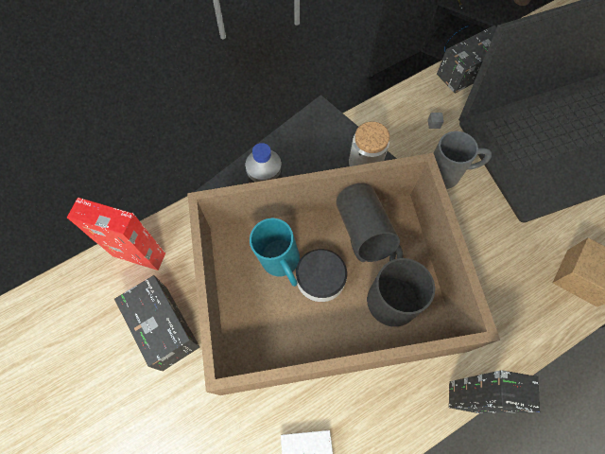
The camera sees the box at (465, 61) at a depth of 865 millimeters.
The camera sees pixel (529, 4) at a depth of 1900 millimeters.
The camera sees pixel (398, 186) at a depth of 783 millimeters.
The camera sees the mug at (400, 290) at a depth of 749 millimeters.
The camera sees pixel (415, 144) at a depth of 873 millimeters.
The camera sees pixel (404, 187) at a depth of 791 millimeters.
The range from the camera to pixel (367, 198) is 707 millimeters.
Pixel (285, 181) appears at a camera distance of 700 millimeters.
